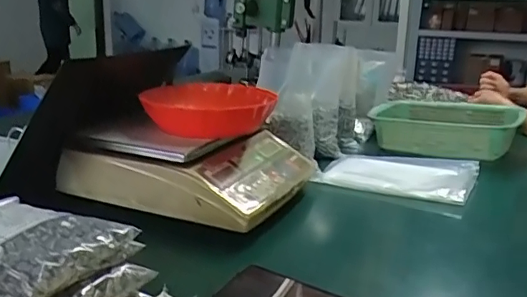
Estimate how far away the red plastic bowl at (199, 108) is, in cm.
81.3
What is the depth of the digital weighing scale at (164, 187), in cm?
82.9
